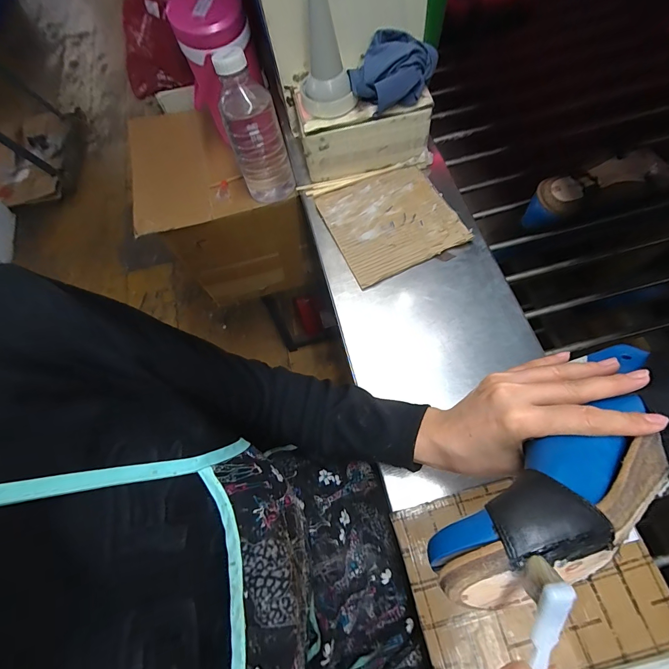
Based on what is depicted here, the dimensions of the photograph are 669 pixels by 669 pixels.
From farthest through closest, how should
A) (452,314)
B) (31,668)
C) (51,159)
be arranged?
(51,159)
(452,314)
(31,668)

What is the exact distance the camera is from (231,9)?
607 millimetres

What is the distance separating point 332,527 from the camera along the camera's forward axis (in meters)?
0.380

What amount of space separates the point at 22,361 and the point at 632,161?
750mm

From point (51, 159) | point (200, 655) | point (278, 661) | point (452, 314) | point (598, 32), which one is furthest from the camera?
point (51, 159)

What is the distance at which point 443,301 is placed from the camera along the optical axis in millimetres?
483

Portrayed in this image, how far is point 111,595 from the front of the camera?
0.141 m

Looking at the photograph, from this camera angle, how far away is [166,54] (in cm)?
77.0

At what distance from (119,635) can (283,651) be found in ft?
0.328

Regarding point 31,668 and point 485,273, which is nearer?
point 31,668

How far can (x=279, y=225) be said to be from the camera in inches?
30.17

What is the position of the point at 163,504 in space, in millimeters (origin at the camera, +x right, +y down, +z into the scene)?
(-82, 83, 171)

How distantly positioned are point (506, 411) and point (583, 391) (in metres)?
0.054

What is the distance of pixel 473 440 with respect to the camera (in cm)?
25.2

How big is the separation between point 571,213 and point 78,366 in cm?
64.5

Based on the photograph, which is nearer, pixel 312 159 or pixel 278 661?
pixel 278 661

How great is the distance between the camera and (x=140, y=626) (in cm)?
14.3

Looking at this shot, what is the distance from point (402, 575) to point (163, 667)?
0.349 m

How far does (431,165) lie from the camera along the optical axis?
1.964 feet

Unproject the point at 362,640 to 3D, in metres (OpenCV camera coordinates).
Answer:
(0.034, 0.359, 0.394)

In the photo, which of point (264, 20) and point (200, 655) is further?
point (264, 20)

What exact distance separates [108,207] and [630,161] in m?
1.958

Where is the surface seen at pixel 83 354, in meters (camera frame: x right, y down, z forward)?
(-0.114, 0.010, 0.167)
